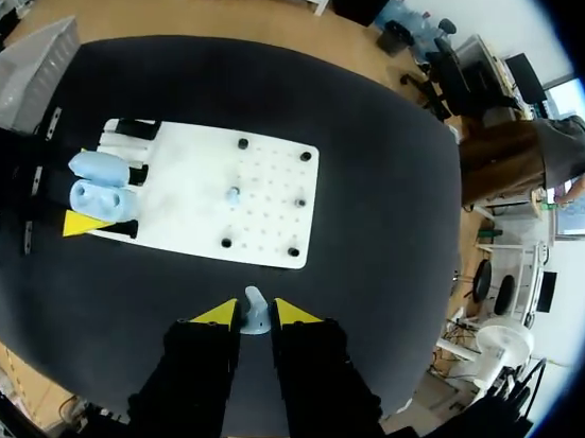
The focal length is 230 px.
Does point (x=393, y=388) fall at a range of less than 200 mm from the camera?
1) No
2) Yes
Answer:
1
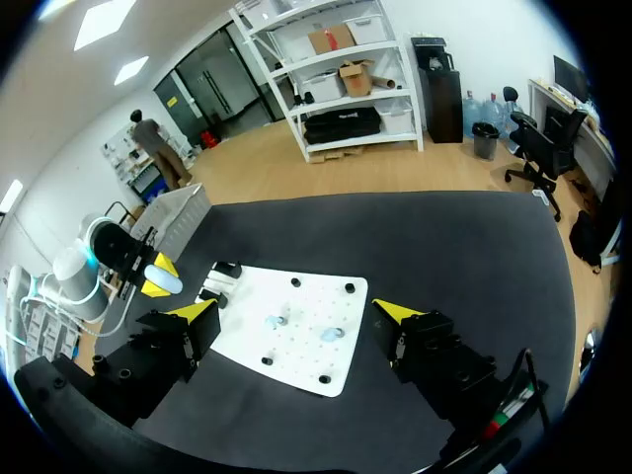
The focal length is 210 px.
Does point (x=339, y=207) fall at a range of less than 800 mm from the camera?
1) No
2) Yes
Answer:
2
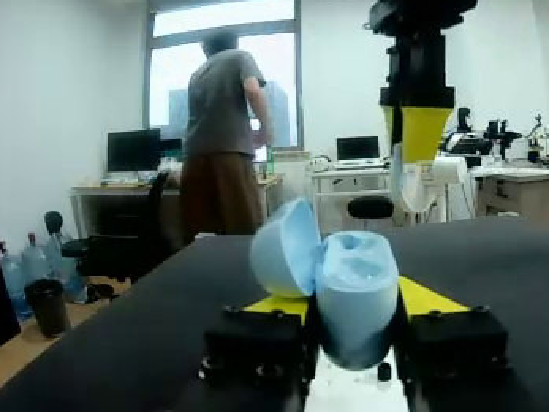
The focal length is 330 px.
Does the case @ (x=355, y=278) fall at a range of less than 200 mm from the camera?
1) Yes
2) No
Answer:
1
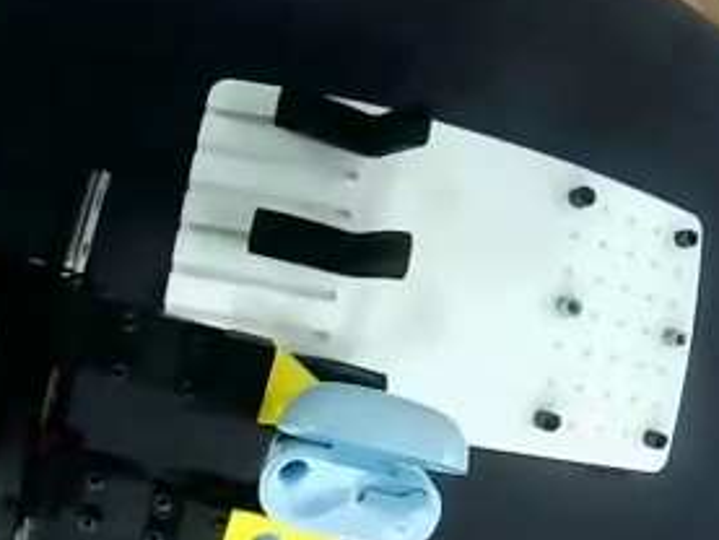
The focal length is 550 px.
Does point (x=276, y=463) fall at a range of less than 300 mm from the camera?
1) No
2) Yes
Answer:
2
